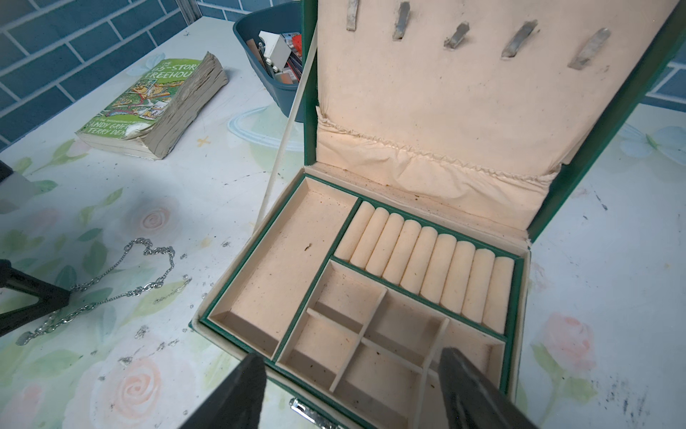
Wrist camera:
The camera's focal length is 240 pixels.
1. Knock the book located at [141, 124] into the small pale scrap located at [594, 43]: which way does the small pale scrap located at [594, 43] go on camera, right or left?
right
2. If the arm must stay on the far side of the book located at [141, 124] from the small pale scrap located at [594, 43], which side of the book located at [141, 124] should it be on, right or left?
left
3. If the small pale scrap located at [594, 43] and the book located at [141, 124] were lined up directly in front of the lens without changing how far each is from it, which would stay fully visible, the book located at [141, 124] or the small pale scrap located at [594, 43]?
the small pale scrap
